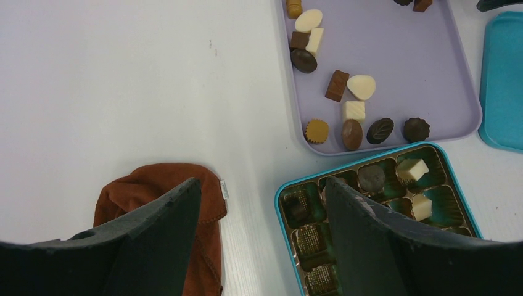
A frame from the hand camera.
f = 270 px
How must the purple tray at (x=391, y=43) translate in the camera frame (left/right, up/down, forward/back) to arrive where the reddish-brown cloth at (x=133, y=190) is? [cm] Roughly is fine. 32 cm left, 19 cm down, 4 cm back
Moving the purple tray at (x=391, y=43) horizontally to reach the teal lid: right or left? right
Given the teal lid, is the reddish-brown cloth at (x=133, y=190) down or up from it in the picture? down
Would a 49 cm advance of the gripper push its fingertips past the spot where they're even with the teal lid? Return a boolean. true
